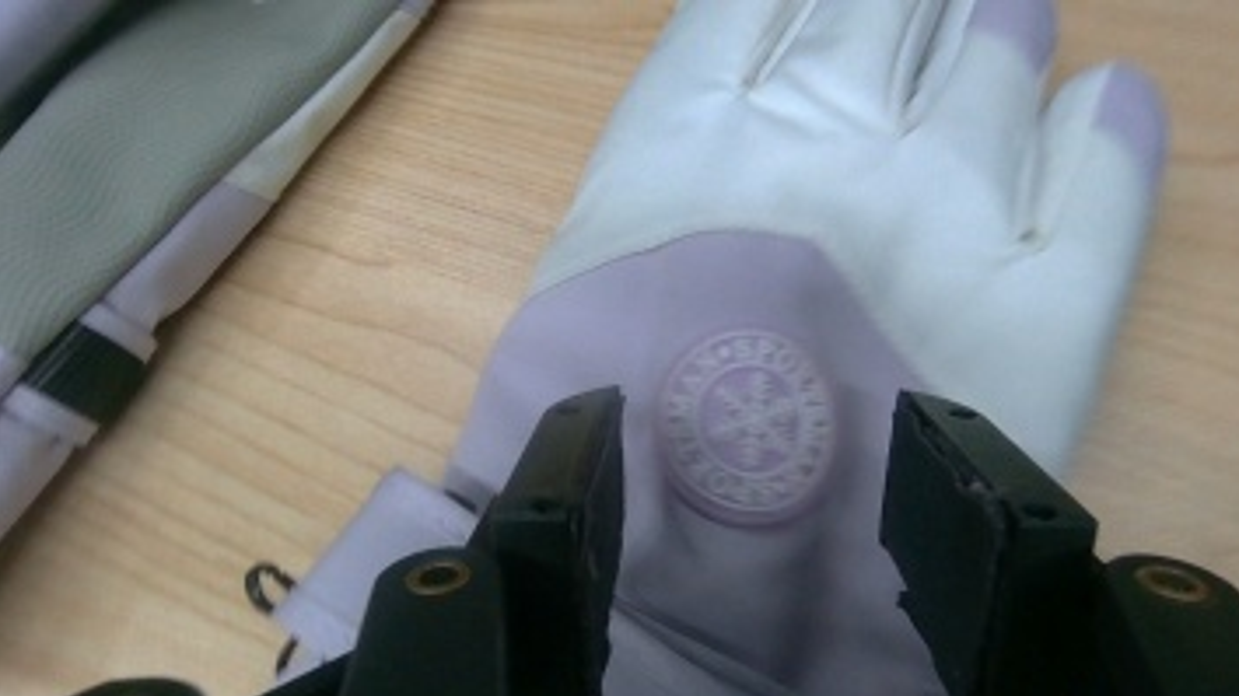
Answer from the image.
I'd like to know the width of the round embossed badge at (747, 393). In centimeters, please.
2.2
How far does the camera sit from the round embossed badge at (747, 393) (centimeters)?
9.9
